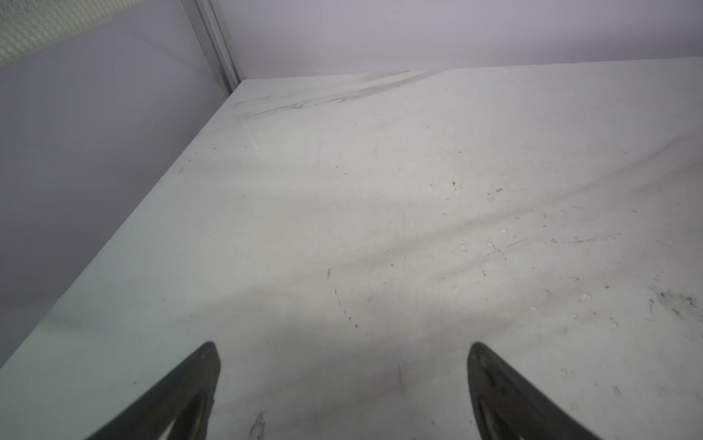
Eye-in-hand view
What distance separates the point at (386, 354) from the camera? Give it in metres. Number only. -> 0.140
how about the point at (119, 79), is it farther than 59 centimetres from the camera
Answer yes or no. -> No.
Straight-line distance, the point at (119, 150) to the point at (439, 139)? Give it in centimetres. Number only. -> 33.1
